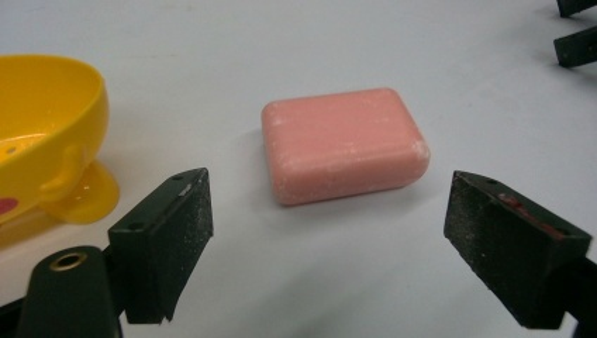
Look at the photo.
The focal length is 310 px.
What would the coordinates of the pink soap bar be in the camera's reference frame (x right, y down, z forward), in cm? (2.2, -0.9, 13.9)
